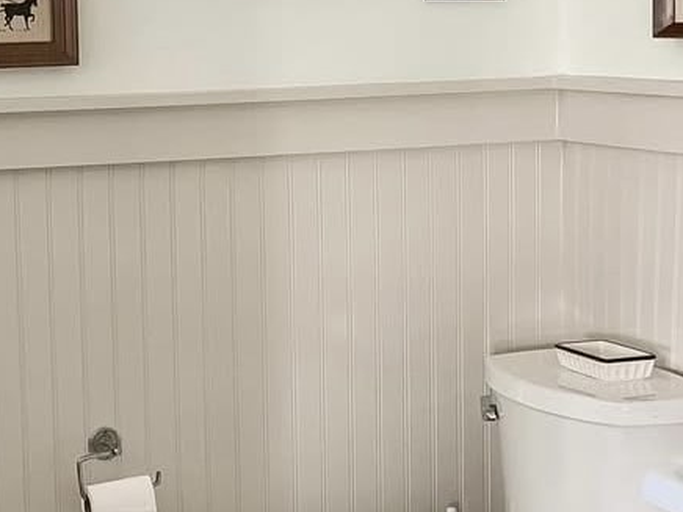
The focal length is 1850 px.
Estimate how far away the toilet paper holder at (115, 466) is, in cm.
315.4
